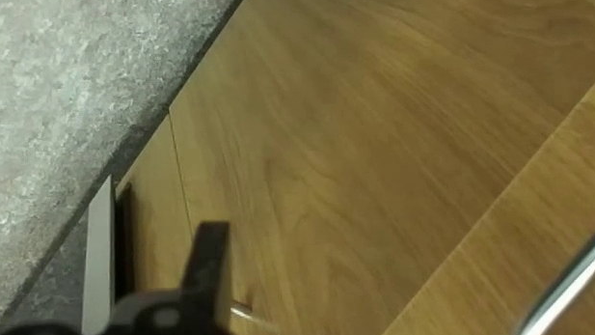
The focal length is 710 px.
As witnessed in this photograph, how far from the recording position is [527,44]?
0.34 meters

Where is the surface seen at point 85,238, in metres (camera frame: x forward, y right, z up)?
(0.761, -0.230, -0.077)

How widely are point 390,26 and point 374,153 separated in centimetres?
10.7

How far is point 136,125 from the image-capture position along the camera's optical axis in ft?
3.12

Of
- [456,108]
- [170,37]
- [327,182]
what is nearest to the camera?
[456,108]

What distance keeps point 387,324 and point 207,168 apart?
32.9cm

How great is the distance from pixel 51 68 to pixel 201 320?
84.3 centimetres

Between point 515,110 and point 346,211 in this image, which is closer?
point 515,110

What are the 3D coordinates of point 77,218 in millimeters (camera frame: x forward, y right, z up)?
(983, -308, -72)

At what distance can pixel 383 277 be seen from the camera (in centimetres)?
34.1

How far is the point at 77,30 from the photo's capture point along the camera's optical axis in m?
0.88

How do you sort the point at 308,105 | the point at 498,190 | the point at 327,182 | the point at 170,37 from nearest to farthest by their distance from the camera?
the point at 498,190 → the point at 327,182 → the point at 308,105 → the point at 170,37

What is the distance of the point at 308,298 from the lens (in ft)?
1.27

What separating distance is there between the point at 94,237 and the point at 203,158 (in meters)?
0.16

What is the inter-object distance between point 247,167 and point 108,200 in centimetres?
25.3

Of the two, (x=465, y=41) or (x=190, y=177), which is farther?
(x=190, y=177)

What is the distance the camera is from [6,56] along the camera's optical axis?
34.26 inches

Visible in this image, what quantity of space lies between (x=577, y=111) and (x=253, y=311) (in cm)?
23.3

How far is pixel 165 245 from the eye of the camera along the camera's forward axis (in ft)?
2.01

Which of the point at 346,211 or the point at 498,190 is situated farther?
the point at 346,211

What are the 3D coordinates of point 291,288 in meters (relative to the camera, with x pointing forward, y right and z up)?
(0.405, -0.004, -0.069)

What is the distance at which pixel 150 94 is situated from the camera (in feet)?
3.07

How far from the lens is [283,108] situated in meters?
0.55
